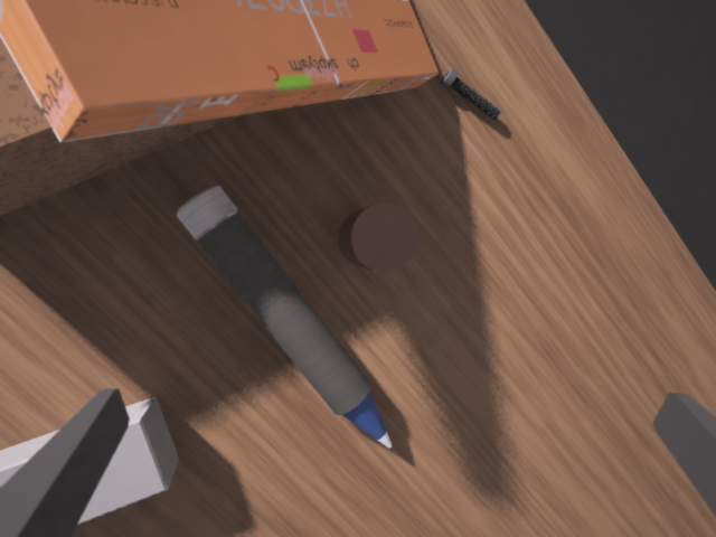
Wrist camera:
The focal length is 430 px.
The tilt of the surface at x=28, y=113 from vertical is 90 degrees.
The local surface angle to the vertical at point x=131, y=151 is 0 degrees.
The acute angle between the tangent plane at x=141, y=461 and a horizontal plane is 0 degrees.
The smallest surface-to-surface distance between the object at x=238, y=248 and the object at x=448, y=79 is 9.9 centimetres.
